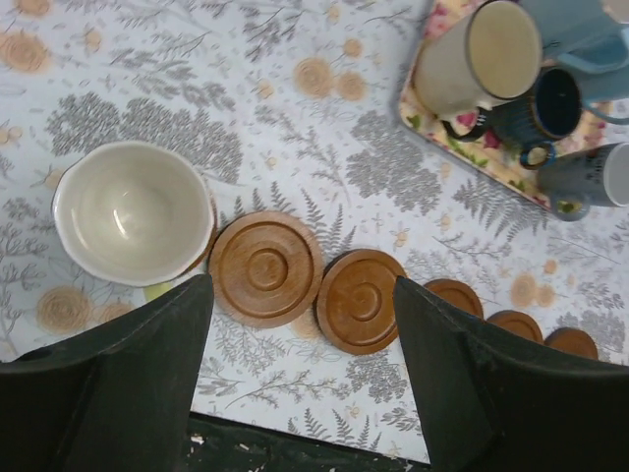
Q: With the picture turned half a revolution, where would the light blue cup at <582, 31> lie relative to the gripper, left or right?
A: Left.
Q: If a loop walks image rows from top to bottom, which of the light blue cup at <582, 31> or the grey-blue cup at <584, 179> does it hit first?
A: The light blue cup.
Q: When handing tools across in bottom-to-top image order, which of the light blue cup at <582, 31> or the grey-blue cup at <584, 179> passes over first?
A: The grey-blue cup.
